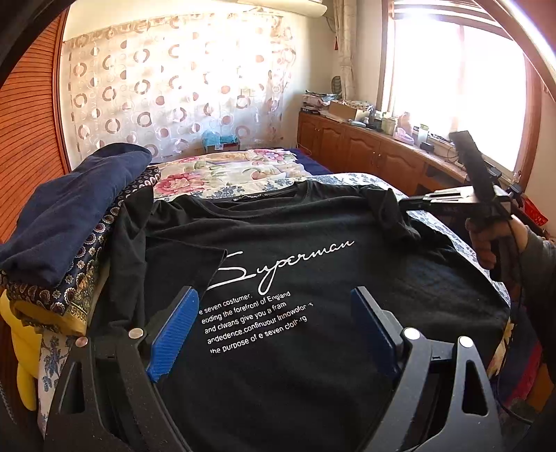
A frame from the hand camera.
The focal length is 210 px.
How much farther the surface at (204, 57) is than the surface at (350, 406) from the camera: 114.9 cm.
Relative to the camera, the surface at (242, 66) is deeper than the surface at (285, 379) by 130.4 cm.
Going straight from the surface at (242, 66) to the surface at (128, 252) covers 195.2 cm.
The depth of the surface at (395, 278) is 21.6 cm.
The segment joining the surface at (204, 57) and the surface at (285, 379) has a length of 202.6 cm.
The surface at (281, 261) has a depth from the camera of 23.3 cm.
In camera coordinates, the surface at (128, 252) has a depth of 17.6 cm.
